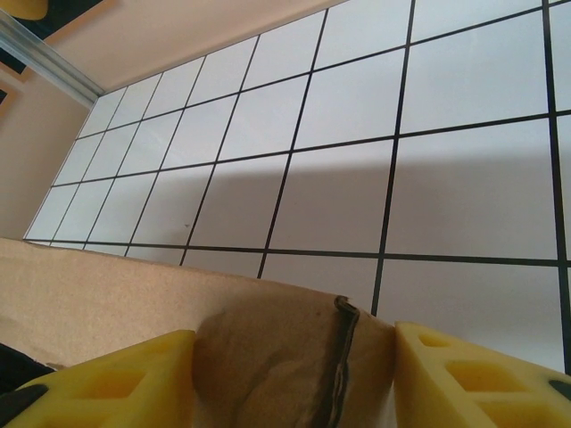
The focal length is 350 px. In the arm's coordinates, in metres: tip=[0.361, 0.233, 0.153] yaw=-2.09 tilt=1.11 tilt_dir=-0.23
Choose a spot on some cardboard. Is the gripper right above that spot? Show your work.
Cardboard: pixel (288, 356)
Going straight down, the gripper lands at: (293, 347)
Offset right in the picture ~ 0.006 m
Offset up in the picture ~ -0.005 m
Picture right, in the arm's axes = (cos(yaw), sin(yaw)) = (cos(-2.09), sin(-2.09)) = (-0.496, -0.868)
Picture up, in the arm's axes = (-sin(yaw), cos(yaw)) = (0.868, -0.496)
Move = offset right * picture right + offset up * picture up = 0.006 * (-0.496, -0.868) + (-0.005) * (0.868, -0.496) = (-0.007, -0.003) m
Target = tip + move = (0.361, 0.233) + (-0.007, -0.003) = (0.354, 0.230) m
Length of the move = sqrt((-0.007)**2 + (-0.003)**2) = 0.008 m
Lined up (within 0.02 m)? 0.008 < 0.02, so yes
